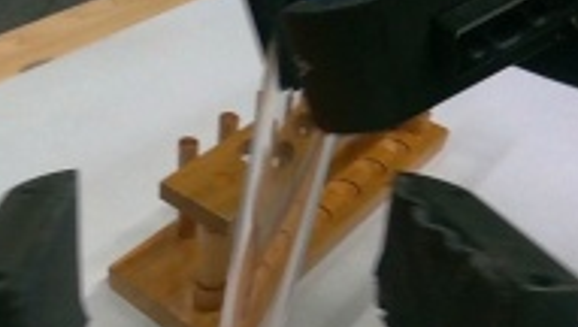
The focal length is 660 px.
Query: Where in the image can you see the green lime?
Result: I can't spot any green lime.
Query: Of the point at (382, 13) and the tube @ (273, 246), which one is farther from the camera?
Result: The tube @ (273, 246).
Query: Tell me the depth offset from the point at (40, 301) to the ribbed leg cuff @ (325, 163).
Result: I can't see the ribbed leg cuff here.
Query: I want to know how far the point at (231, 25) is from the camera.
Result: Roughly 577 mm.
